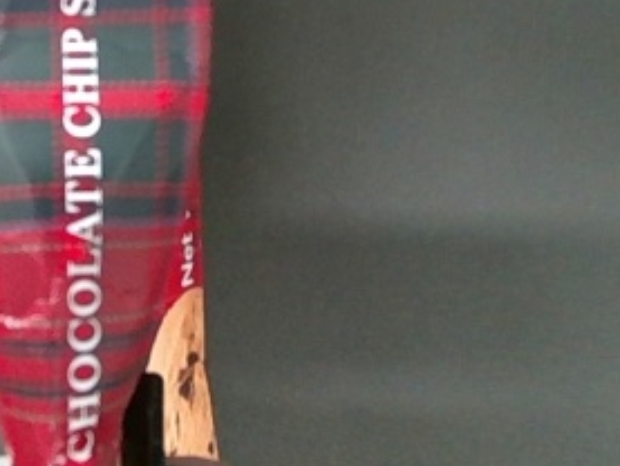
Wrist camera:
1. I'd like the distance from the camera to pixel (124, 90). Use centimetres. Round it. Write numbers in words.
Nine centimetres
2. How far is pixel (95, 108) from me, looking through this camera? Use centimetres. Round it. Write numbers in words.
Nine centimetres
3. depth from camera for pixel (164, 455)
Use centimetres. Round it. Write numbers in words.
Fourteen centimetres
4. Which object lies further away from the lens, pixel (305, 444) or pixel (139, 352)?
Pixel (305, 444)
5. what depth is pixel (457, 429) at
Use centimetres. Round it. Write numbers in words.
Twenty-three centimetres
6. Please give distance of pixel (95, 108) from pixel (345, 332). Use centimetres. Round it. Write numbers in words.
Fourteen centimetres
